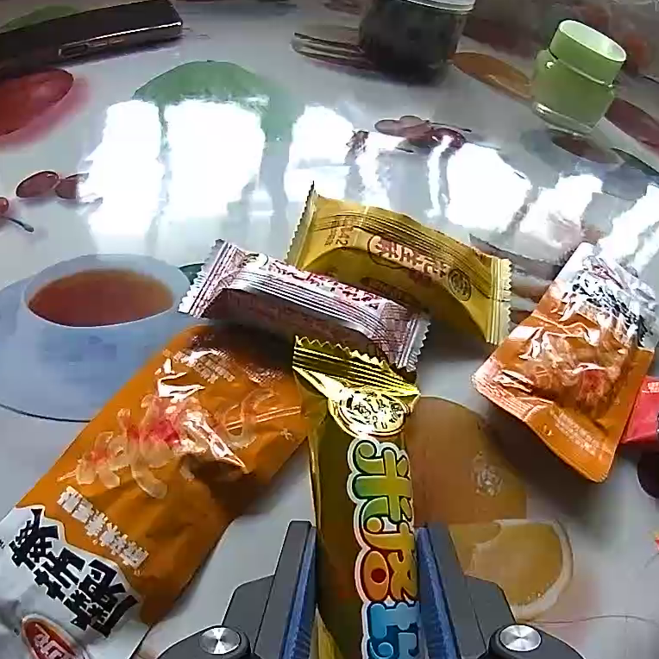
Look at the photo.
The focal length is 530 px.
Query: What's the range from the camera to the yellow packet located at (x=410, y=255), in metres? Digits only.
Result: 0.170
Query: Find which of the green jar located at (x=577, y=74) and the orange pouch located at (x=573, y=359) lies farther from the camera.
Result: green jar
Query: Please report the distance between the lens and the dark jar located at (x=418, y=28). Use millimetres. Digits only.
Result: 267
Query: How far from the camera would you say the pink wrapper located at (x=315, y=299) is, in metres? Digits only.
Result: 0.153
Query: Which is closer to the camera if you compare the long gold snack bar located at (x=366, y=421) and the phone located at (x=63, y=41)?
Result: long gold snack bar
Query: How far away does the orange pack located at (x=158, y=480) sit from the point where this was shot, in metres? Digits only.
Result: 0.127
